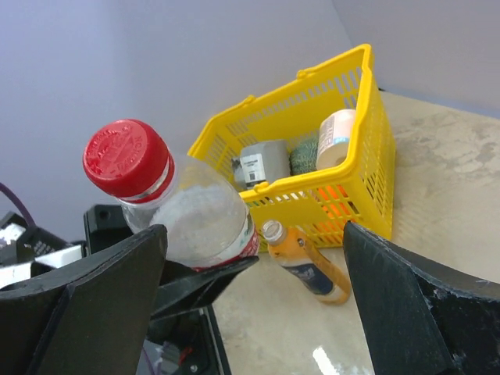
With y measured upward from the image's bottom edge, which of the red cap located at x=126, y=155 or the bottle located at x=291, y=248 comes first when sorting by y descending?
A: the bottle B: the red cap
B: the red cap
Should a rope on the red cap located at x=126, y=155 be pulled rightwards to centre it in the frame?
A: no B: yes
B: yes
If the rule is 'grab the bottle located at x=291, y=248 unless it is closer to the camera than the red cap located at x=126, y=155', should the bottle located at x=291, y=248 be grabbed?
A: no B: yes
B: yes
